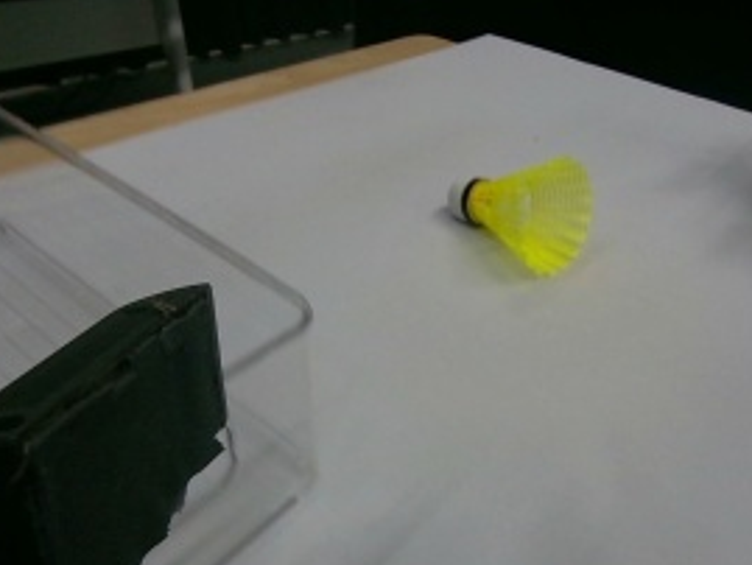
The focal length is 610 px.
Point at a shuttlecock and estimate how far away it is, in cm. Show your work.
Pixel: (526, 205)
Edge pixels: (514, 174), (538, 272)
Size in pixels = sqrt((538 - 514)^2 + (272 - 174)^2) = 101 px
Actual size: about 5.6 cm
Distance from the camera = focal length * actual size / size in pixels = 610 * 5.6 / 101 = 33.8 cm
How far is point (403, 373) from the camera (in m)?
0.268
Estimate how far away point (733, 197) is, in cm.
43.7
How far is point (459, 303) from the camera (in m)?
0.311
